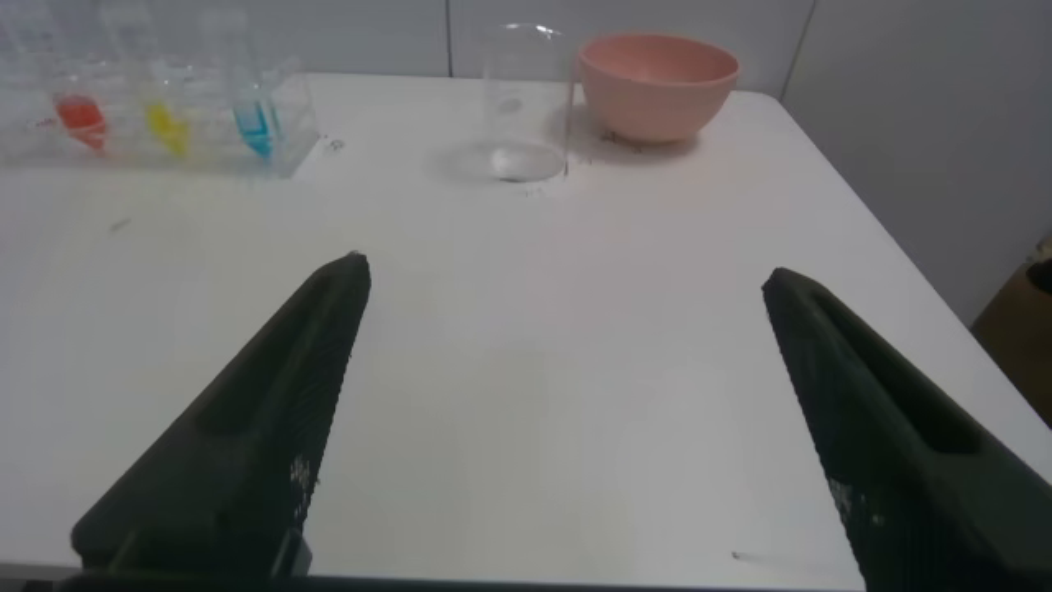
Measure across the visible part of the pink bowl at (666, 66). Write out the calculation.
Real size ≈ 12.8 cm
Edge pixels: (584, 88), (732, 88)
Size in the image = 732 − 584 = 148 px
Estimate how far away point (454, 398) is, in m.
0.28
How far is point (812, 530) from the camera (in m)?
0.23
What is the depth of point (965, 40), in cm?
58.0
